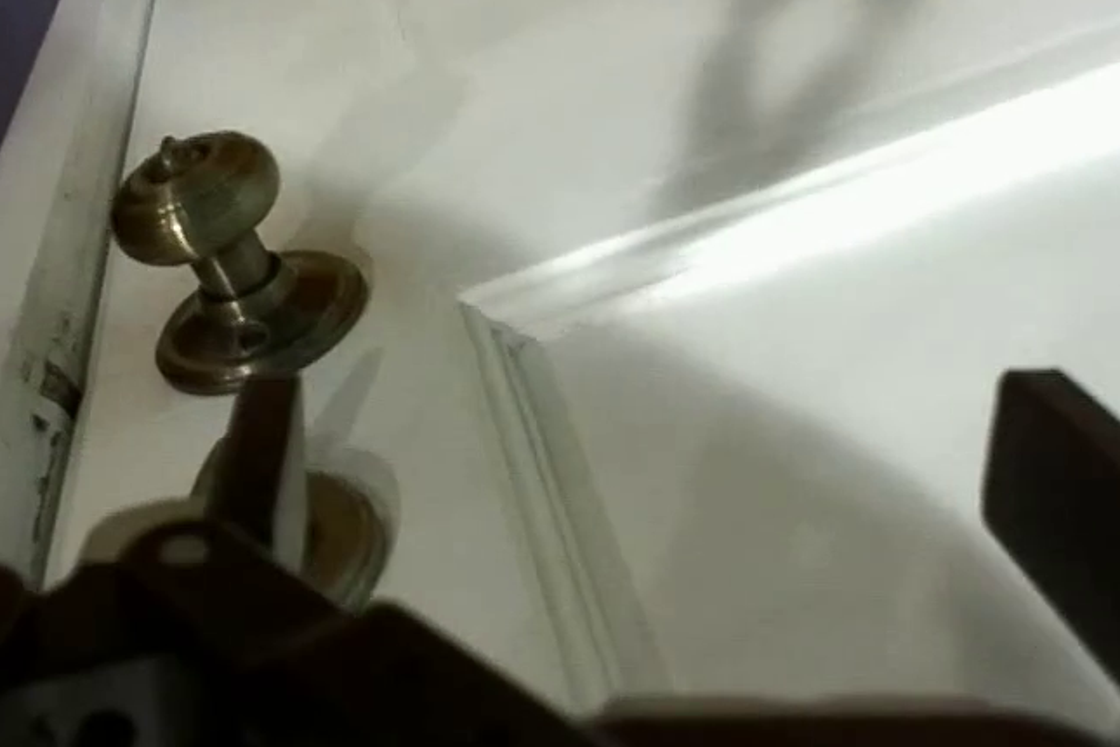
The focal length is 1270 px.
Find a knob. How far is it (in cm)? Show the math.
Pixel: (270, 311)
Edges: (141, 164), (297, 371)
Size in pixels = √((297 − 141)² + (371 − 164)²) = 259 px
Physical size ≈ 7.5 cm
Depth = focal length × physical size ÷ size in pixels = 1270 × 7.5 ÷ 259 = 36.8 cm
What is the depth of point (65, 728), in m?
0.11
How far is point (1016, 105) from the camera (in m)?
0.37
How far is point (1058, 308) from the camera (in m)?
0.32
